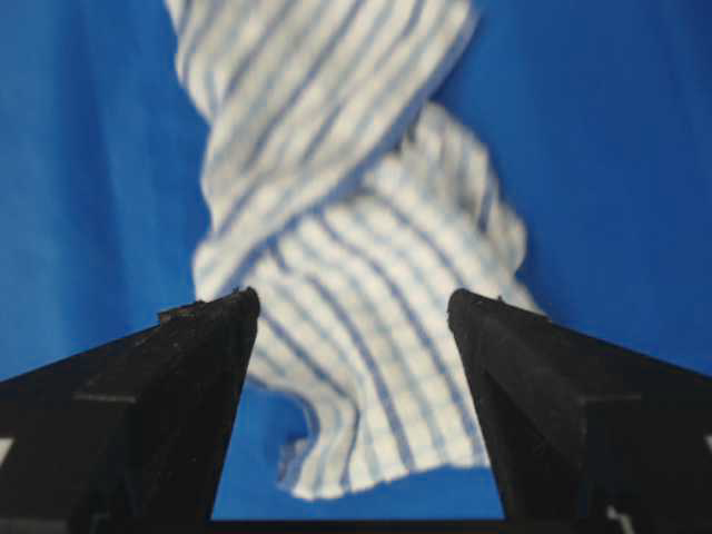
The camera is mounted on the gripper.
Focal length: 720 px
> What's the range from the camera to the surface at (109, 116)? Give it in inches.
Around 12.1 in.
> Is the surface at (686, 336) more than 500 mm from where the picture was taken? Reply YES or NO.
NO
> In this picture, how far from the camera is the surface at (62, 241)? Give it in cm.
The depth is 30.3 cm.
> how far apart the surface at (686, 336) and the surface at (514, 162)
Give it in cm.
It's about 10.4 cm.
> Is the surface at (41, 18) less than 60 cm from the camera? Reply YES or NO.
YES
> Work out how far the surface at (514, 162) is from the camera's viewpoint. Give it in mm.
Roughly 319 mm from the viewpoint.
